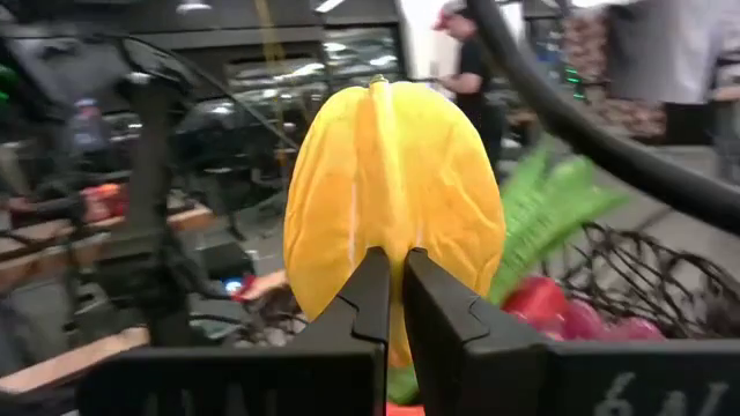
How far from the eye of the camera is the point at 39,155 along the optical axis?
11.87 inches

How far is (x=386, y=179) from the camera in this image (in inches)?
4.20

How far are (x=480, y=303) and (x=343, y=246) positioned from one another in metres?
0.052

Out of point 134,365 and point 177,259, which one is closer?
point 134,365

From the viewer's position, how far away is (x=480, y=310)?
0.226ft

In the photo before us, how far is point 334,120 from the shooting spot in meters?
0.118

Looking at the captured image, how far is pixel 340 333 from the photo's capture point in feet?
0.201

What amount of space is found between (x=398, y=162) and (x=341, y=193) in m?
0.020

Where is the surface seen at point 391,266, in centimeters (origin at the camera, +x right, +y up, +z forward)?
(0.6, -1.6, 9.7)

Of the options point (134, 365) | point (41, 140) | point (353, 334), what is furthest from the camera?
point (41, 140)

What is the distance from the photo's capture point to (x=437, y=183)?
114 millimetres

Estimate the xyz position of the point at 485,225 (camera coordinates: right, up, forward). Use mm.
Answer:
(37, -7, 117)

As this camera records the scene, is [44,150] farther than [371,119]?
Yes

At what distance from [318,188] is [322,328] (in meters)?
0.061

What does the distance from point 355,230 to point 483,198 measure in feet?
0.136

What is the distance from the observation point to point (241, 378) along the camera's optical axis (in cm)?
3.4

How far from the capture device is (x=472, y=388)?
0.055 m

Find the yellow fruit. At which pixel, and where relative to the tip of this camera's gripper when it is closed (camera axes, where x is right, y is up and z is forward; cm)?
[393, 201], offset (-0.3, 1.9, -0.4)
